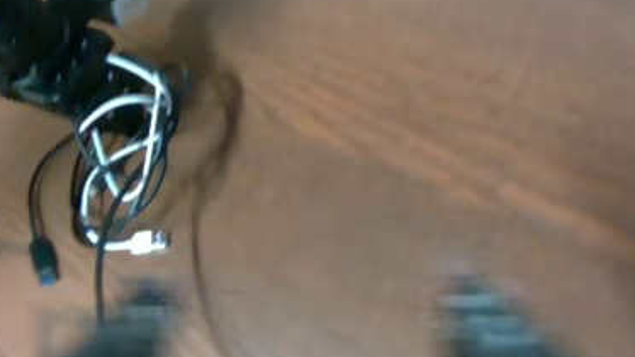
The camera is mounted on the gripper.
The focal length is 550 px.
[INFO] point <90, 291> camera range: 16.4 inches.
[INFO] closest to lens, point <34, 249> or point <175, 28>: Point <34, 249>.
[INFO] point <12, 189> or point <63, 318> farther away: Point <12, 189>.
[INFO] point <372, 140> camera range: 16.2 inches.
